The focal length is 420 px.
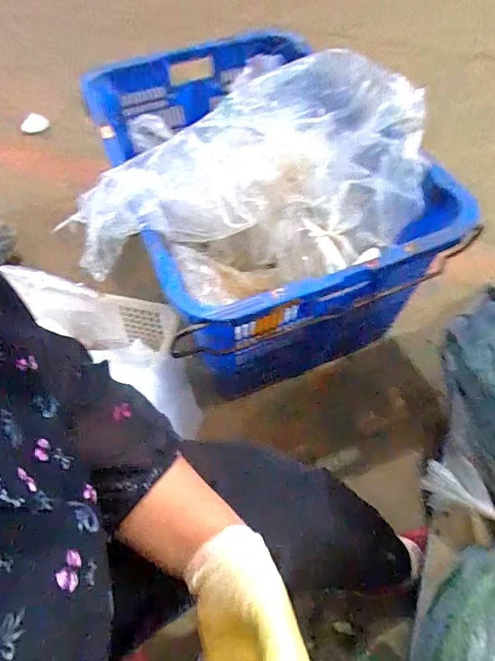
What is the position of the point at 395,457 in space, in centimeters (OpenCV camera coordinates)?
(27.6, 23.7, 78.9)

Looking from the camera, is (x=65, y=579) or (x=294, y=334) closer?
(x=65, y=579)

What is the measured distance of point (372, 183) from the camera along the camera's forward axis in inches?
25.06

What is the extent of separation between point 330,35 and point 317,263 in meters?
0.949

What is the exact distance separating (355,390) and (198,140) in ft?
1.821

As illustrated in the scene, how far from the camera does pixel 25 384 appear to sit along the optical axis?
226 millimetres

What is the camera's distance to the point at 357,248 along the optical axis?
0.656 m

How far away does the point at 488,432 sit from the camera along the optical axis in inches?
19.90

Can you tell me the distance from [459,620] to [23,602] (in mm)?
418

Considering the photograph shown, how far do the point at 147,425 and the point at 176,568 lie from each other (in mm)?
111

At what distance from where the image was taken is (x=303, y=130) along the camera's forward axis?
625 millimetres

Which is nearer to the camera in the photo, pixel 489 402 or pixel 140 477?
pixel 140 477

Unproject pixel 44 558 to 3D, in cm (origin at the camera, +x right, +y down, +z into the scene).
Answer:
(-9.5, 10.6, 19.8)

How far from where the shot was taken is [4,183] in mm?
1191

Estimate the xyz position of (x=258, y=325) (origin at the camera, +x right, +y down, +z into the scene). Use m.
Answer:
(0.016, -0.008, 0.603)

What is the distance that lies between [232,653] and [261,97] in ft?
2.173

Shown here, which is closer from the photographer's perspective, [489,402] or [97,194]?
[489,402]

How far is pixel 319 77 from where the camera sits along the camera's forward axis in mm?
655

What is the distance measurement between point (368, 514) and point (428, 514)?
3.77 inches

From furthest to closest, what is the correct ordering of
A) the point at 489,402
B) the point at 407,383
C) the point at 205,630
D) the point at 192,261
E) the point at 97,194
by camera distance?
the point at 407,383
the point at 192,261
the point at 97,194
the point at 489,402
the point at 205,630

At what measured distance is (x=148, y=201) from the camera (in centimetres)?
56.4

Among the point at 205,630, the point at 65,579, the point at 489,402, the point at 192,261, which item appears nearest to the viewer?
the point at 65,579

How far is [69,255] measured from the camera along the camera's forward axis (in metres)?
1.099
